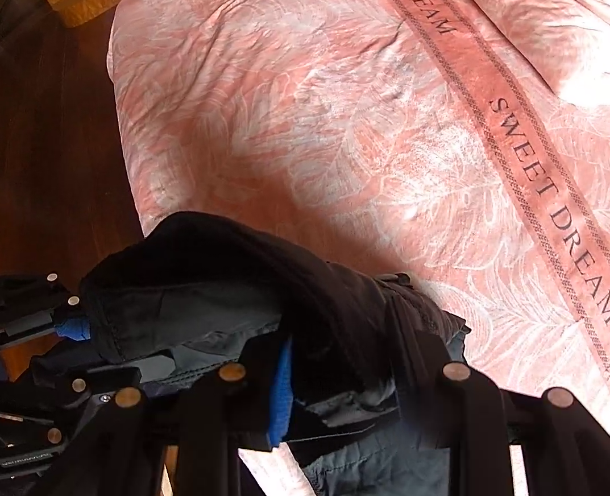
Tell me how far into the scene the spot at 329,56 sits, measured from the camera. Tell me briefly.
Estimated at 53 cm.
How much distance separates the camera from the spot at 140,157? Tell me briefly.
Maybe 51 cm.
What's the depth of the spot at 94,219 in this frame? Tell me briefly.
Somewhere near 104 cm.
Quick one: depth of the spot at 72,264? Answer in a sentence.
That's 102 cm.
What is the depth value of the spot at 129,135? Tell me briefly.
About 53 cm.
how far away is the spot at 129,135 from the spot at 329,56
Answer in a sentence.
They're about 37 cm apart.
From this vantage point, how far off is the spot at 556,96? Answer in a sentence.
I'd estimate 48 cm.
